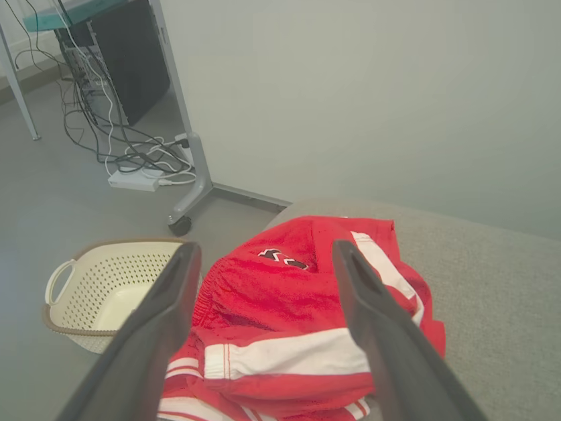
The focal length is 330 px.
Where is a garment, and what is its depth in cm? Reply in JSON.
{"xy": [269, 379], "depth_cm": 21.8}
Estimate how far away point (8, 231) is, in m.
1.020
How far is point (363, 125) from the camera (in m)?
0.661
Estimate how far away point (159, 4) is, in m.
0.691
